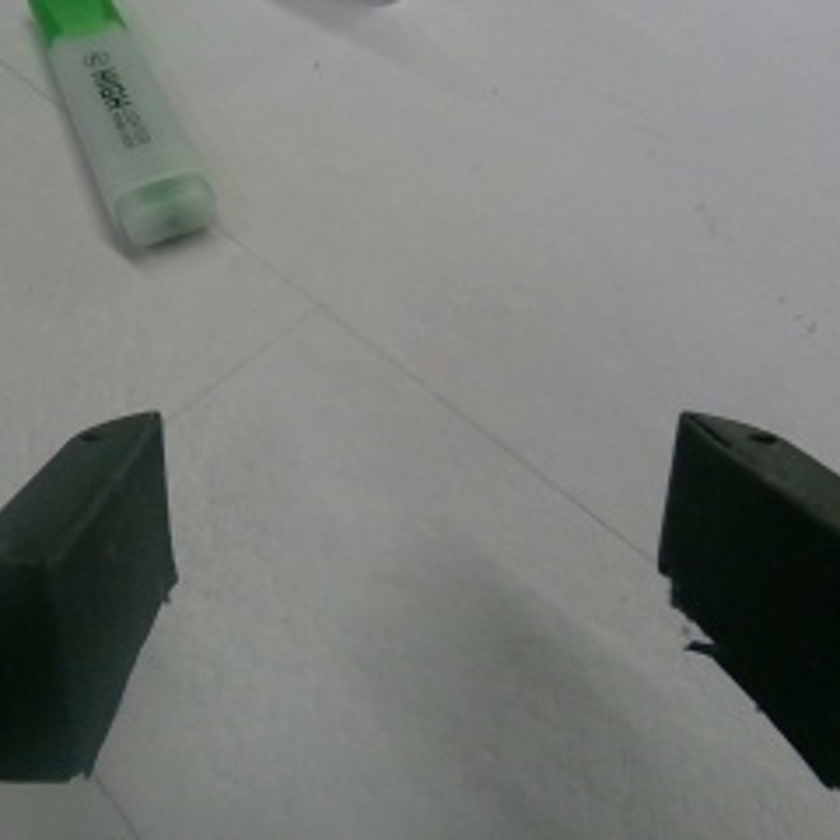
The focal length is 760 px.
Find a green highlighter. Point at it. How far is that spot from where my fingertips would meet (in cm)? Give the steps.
Where the fingertips would meet: at (408, 463), depth ≈ 11.2 cm
Green highlighter: at (127, 134), depth ≈ 18.7 cm
Forward = object depth - fingertip depth = 18.7 - 11.2 = 7.5 cm
Right of the fingertips ≈ -6.3 cm
Down from the fingertips ≈ -7.7 cm
Distance = √(forward² + right² + down²) = √(7.5² + (-6.3)² + (-7.7)²) = 12.5 cm
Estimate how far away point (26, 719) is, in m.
0.069
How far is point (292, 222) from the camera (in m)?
0.190
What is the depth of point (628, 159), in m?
0.201
